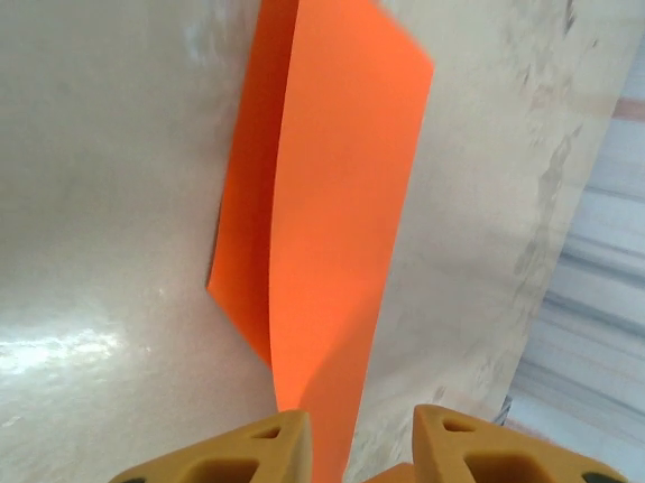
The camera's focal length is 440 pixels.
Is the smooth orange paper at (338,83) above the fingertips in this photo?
Yes.
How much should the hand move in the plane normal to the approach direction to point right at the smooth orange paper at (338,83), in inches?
left 0.3; up 2.5
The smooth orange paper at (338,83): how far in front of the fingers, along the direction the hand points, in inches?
3.4
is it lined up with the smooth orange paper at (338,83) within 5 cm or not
No.
